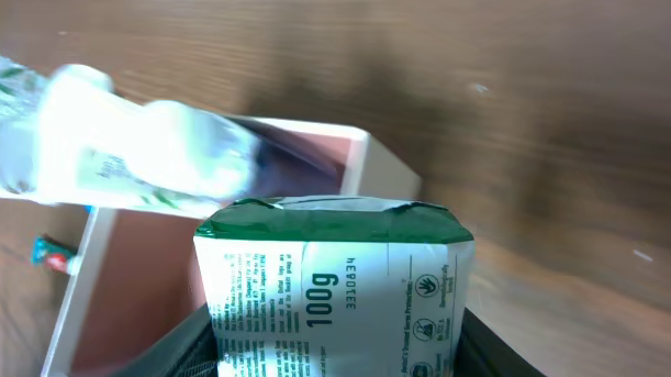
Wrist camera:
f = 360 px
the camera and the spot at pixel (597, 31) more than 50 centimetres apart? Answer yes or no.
no

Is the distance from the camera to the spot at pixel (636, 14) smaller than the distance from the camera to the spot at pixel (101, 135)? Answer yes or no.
no

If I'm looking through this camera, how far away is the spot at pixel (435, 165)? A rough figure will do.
roughly 23 centimetres

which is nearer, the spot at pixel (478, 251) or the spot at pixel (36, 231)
the spot at pixel (478, 251)

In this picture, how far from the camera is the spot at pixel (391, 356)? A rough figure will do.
roughly 7 centimetres

